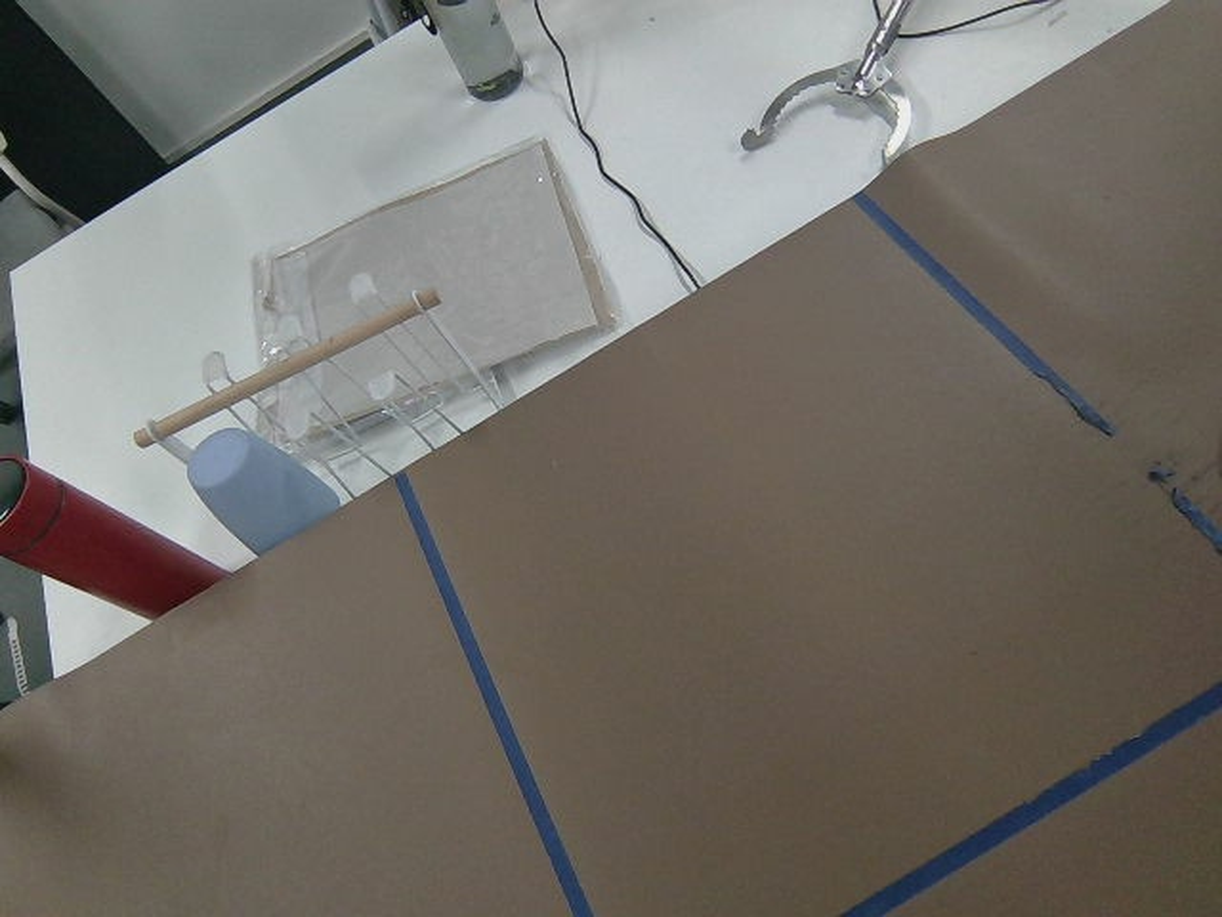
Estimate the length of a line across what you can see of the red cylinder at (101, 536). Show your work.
Actual span ≈ 5.9 cm
Edges: (74, 586), (116, 510)
Apparent span = sqrt((116 - 74)^2 + (586 - 510)^2) = 87 px
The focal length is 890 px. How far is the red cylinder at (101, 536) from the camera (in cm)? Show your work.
Depth = focal length * actual span / apparent span = 890 * 5.9 / 87 = 60.4 cm
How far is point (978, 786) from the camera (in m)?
0.463
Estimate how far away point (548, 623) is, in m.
0.574
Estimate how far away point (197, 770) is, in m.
0.597
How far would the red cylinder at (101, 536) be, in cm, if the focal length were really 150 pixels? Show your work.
Depth = focal length * actual span / apparent span = 150 * 5.9 / 87 = 10.2 cm
